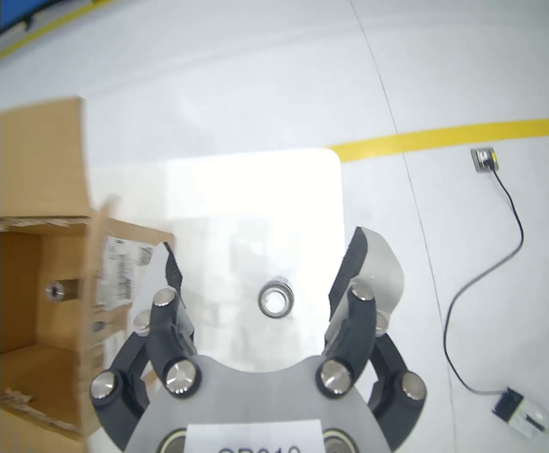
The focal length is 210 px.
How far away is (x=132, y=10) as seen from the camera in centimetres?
125.9

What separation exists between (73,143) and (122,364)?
233mm

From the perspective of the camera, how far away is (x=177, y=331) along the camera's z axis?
77 mm

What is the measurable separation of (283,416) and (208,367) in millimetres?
24

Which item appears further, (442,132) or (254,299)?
(442,132)

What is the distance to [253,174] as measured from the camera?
361 mm

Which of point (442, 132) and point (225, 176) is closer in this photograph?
point (225, 176)

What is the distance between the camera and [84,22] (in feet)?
4.232

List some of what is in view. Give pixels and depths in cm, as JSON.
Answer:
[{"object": "table bushing", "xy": [277, 302], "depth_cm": 23.6}]

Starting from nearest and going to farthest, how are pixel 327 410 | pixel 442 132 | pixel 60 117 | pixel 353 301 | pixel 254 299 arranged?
1. pixel 327 410
2. pixel 353 301
3. pixel 60 117
4. pixel 254 299
5. pixel 442 132

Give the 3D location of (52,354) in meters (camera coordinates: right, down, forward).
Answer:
(-0.383, 0.227, 0.331)

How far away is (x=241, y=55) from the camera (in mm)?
1093

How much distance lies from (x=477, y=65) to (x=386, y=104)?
57.7cm

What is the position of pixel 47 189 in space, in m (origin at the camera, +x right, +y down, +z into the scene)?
(-0.239, -0.037, 0.207)

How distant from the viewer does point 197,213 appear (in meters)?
0.361

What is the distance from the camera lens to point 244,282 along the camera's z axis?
34.0 cm

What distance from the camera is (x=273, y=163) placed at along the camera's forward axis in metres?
0.360

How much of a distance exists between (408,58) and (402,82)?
0.545 ft
